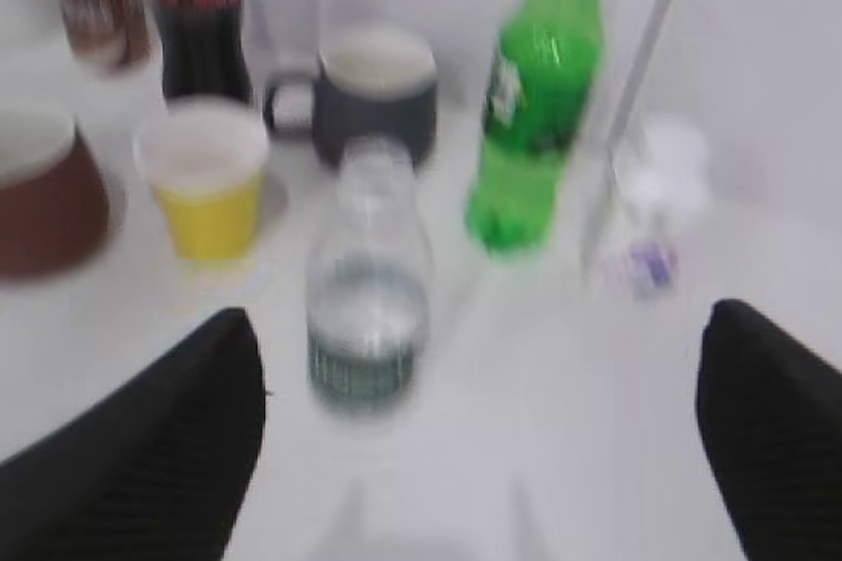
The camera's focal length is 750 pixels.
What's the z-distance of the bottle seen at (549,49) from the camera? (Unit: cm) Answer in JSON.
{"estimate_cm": 38.9}
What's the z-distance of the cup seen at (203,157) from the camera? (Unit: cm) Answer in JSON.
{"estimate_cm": 44.3}
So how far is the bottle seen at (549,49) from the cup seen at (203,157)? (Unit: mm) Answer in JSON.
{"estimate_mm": 213}
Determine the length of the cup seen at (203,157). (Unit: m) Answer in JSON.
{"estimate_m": 0.096}
